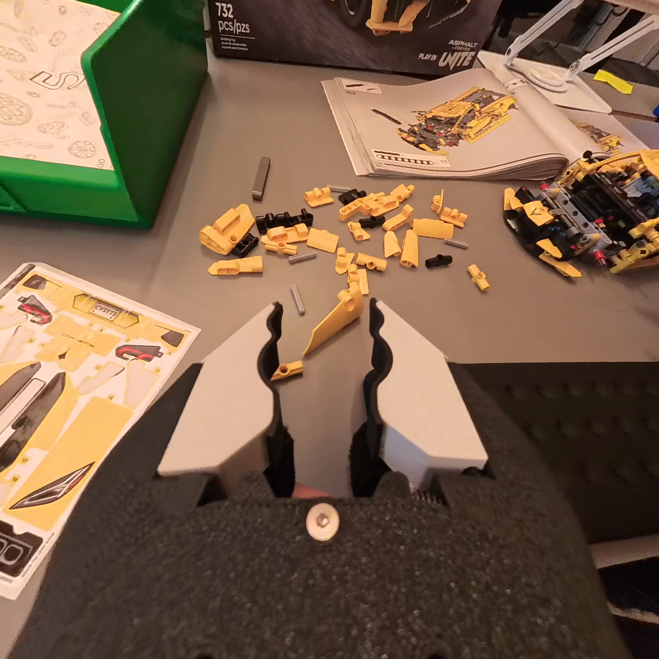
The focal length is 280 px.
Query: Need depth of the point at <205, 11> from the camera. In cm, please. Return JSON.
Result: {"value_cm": 34.3}
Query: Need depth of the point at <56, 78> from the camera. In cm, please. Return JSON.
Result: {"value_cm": 23.0}
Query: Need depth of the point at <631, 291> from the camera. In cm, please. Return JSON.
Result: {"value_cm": 27.2}
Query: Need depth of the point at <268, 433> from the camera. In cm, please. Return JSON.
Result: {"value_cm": 7.0}
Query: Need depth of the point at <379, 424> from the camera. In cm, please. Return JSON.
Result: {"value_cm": 7.3}
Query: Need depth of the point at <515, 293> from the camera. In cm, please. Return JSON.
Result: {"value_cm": 24.4}
